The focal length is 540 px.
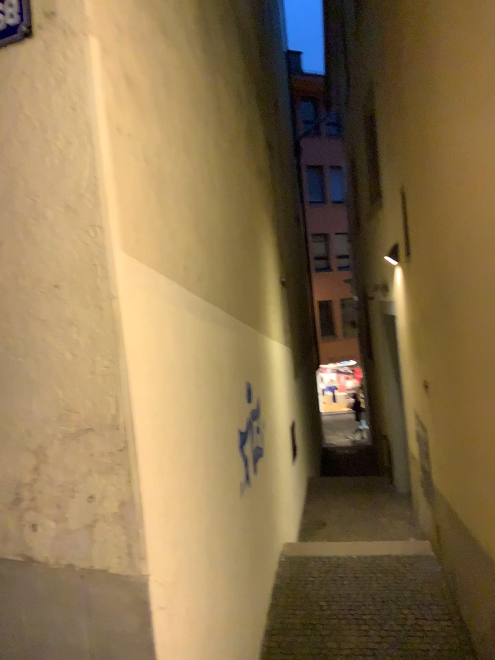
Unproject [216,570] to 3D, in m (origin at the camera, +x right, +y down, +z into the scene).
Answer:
(-0.14, 1.17, 2.58)

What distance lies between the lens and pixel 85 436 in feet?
5.77

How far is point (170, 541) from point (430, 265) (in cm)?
224

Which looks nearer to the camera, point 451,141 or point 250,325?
point 451,141

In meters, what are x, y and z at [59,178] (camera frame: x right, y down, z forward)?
(-0.59, -0.46, 1.72)

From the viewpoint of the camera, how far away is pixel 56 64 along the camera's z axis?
168 cm

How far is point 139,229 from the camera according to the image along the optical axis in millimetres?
1855

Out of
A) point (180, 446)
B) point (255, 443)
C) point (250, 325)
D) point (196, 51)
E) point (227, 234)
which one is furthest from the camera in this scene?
point (250, 325)

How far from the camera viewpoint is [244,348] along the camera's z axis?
3.74 m

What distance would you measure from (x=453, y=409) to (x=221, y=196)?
207 cm

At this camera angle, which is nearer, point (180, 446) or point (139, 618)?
point (139, 618)

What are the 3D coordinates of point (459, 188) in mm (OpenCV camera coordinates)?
(1070, -677, 2734)

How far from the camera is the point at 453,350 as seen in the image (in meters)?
3.46

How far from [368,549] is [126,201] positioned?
4264 millimetres

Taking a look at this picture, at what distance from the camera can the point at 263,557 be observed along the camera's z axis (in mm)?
3650

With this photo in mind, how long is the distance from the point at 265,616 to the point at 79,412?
285 cm

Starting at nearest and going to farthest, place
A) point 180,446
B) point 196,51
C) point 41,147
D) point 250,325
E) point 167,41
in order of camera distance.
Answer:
point 41,147 → point 180,446 → point 167,41 → point 196,51 → point 250,325

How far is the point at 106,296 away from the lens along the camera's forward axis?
1702 millimetres

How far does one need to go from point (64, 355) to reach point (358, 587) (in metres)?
3.51

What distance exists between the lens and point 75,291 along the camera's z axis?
172 centimetres

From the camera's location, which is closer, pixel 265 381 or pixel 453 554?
pixel 453 554

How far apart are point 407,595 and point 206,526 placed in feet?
8.04

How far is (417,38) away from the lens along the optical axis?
325cm
